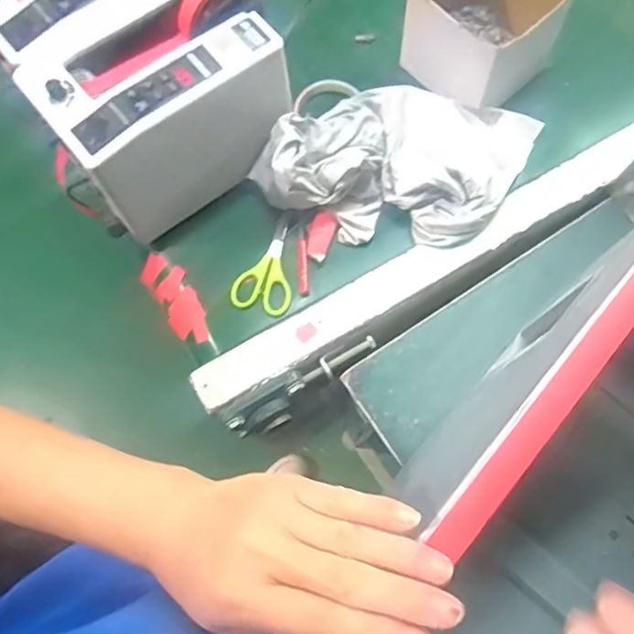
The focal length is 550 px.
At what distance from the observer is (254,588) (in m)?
0.222

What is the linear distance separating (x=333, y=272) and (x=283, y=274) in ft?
0.172

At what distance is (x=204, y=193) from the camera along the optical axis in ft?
1.985

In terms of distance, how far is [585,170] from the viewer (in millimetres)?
610

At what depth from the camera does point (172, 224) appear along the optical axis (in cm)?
60.6

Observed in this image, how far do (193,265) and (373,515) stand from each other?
42.4cm

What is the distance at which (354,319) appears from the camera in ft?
1.871

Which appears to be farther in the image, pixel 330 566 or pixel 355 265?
pixel 355 265

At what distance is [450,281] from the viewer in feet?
1.906

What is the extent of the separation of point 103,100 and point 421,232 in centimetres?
32.3

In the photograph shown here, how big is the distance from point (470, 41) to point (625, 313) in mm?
407

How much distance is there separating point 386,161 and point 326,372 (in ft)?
0.761

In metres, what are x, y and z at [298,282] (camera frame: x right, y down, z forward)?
(-0.018, -0.036, 0.586)

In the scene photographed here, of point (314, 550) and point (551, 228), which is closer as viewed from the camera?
point (314, 550)

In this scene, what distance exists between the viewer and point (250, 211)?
61.5cm

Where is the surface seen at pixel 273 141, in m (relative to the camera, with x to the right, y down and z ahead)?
(-0.042, -0.177, 0.571)

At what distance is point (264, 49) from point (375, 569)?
453 millimetres

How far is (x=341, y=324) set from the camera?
56.9 cm

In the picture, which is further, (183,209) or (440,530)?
(183,209)

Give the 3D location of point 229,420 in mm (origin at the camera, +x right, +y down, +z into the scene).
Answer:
(-84, 102, 551)

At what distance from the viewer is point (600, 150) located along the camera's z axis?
61.5cm
